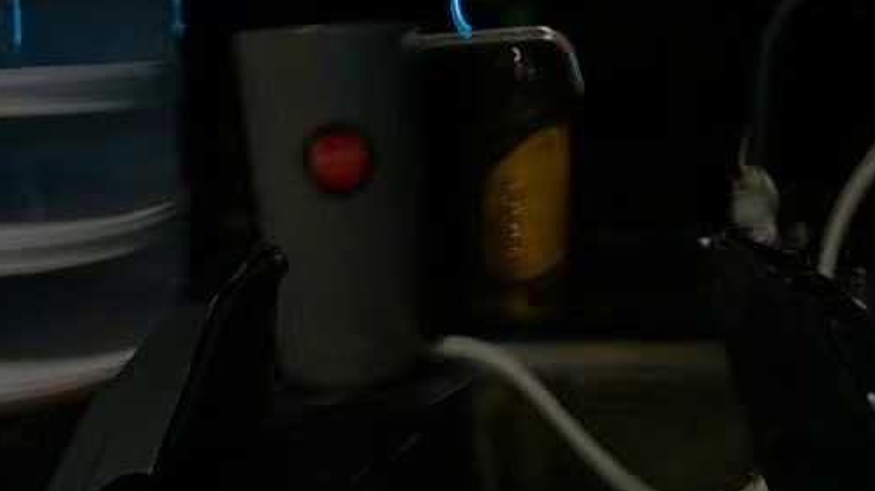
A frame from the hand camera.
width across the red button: 0.036 m
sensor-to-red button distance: 0.449 m
